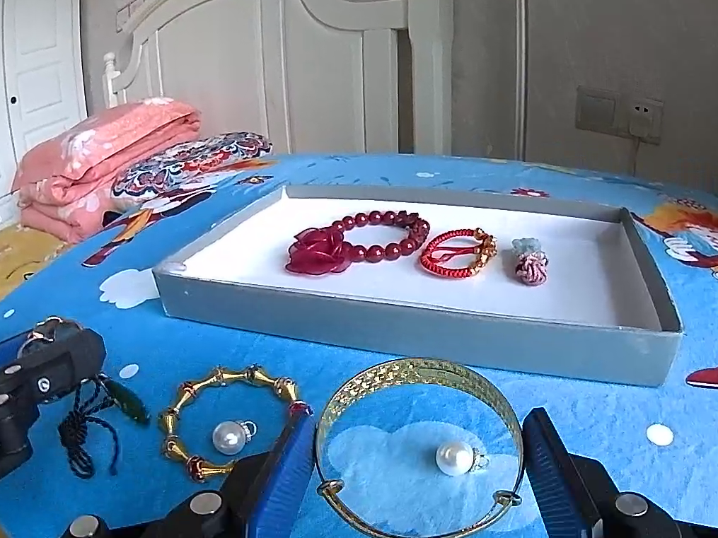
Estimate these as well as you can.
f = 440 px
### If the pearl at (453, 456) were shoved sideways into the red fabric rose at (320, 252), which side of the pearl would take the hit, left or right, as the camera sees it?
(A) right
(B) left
B

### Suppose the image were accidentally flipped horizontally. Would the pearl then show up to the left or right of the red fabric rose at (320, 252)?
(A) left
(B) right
A

